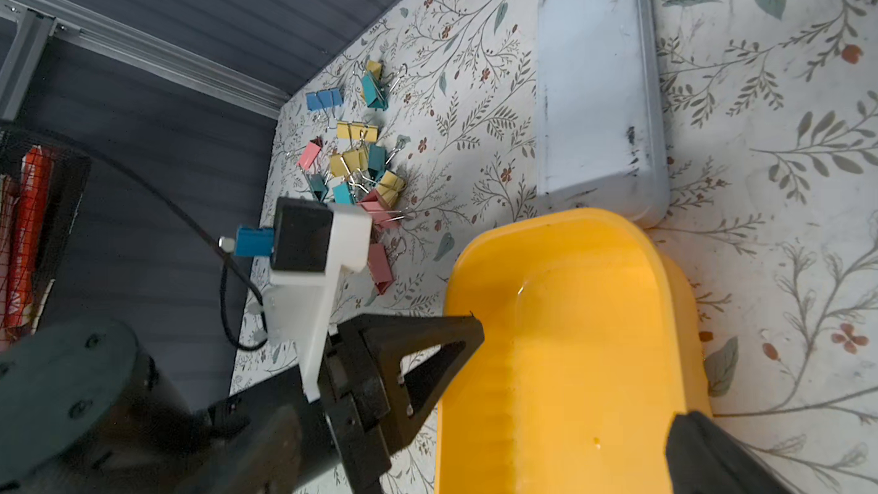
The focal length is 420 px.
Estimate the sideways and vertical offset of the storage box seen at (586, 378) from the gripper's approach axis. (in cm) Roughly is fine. 6 cm to the right, 13 cm down
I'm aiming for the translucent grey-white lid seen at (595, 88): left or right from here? right
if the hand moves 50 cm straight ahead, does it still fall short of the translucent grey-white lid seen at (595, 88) no
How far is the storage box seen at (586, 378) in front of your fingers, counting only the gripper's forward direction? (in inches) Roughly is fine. approx. 5 in
